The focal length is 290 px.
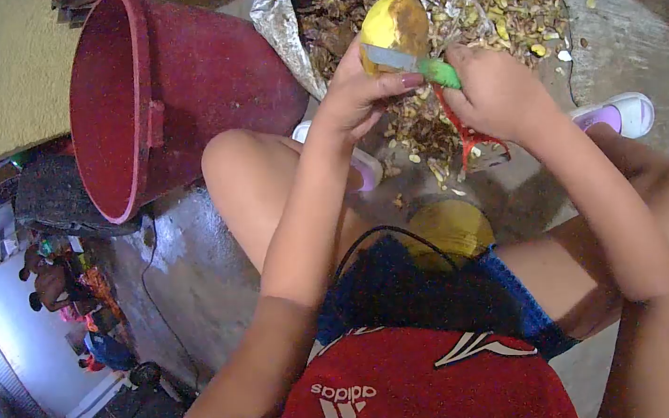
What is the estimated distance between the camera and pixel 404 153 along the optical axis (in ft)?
2.336

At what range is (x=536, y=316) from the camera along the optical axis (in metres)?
0.270

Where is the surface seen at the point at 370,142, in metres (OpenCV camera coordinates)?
(0.091, -0.172, 0.731)

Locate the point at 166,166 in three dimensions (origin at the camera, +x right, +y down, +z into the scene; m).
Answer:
(-0.727, -0.179, 1.092)

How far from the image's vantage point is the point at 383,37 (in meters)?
0.210

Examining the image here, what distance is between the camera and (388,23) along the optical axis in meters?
0.203

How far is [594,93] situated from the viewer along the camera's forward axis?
0.439 m

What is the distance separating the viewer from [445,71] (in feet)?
0.707

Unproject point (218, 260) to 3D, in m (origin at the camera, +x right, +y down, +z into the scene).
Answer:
(-0.469, 0.202, 1.096)

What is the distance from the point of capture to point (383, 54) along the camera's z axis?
0.211 meters

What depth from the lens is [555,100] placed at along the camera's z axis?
503mm

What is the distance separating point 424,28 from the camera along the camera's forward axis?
22.0 centimetres
